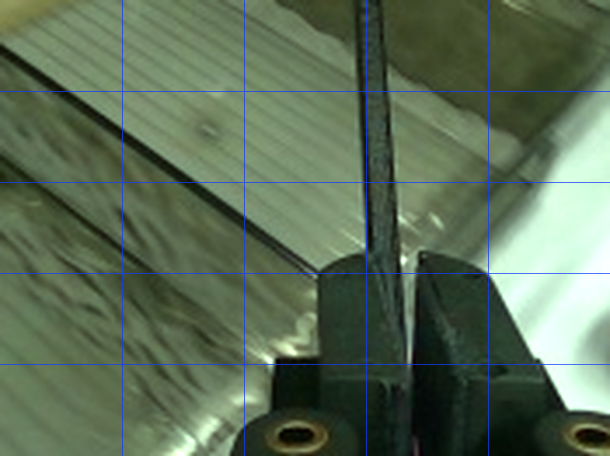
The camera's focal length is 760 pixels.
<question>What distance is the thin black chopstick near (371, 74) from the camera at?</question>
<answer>The depth is 0.137 metres.</answer>
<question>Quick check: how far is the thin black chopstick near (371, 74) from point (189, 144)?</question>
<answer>About 0.199 metres, straight-line.</answer>
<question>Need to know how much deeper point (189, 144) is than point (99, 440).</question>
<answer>My estimate is 0.088 metres.</answer>
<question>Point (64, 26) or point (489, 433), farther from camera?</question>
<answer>My answer is point (64, 26).</answer>
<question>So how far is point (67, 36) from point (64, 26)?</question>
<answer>About 0.008 metres apart.</answer>
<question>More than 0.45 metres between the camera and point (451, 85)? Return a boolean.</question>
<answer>false</answer>
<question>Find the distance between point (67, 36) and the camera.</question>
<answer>Somewhere near 0.365 metres.</answer>
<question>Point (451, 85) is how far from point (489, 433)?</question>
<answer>Best guess: 0.284 metres.</answer>
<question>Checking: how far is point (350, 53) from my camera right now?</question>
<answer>I'd estimate 0.366 metres.</answer>
